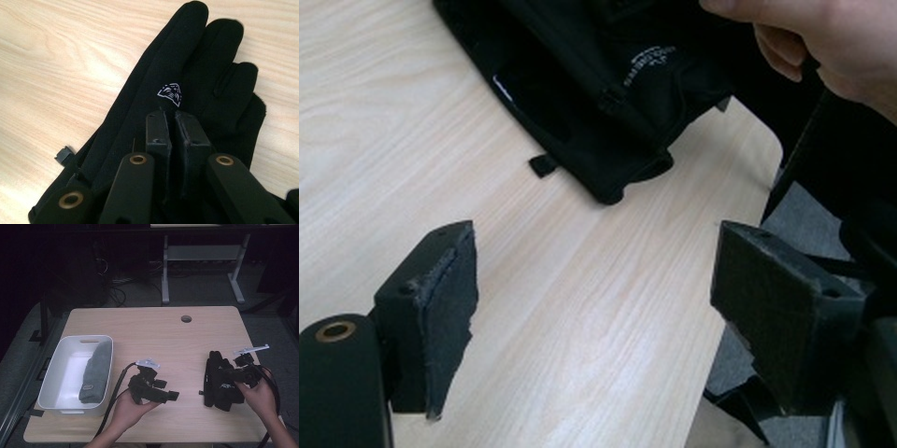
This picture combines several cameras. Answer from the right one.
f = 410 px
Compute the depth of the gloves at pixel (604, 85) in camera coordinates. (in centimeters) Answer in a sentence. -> Seen from the camera, the gloves at pixel (604, 85) lies at a depth of 23.8 centimeters.
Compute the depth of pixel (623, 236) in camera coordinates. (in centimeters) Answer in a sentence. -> Seen from the camera, pixel (623, 236) lies at a depth of 25.7 centimeters.
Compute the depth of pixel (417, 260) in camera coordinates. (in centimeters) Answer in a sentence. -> Seen from the camera, pixel (417, 260) lies at a depth of 7.7 centimeters.
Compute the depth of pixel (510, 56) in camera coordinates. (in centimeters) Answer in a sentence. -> Seen from the camera, pixel (510, 56) lies at a depth of 26.6 centimeters.
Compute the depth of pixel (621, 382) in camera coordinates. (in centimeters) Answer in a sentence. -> Seen from the camera, pixel (621, 382) lies at a depth of 21.1 centimeters.
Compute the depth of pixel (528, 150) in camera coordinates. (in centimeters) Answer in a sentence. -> Seen from the camera, pixel (528, 150) lies at a depth of 25.1 centimeters.
